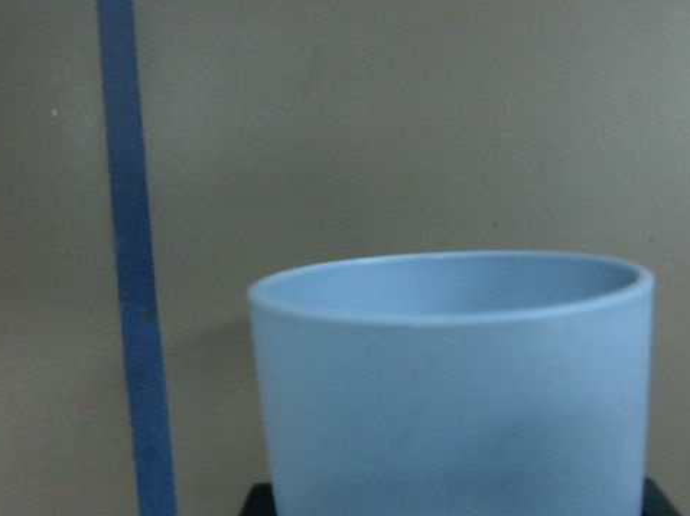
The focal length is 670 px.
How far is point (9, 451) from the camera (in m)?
0.18
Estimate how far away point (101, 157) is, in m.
0.19
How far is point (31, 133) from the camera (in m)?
0.19
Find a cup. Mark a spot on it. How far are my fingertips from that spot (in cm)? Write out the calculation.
Where the fingertips would meet: at (450, 508), depth ≈ 16.0 cm
Cup: at (452, 398), depth ≈ 11.7 cm
Ahead = object depth - fingertip depth = 11.7 - 16.0 = -4.3 cm
Right of the fingertips ≈ -0.3 cm
Down from the fingertips ≈ -3.5 cm
Distance = √(ahead² + right² + down²) = √((-4.3)² + (-0.3)² + (-3.5)²) = 5.6 cm
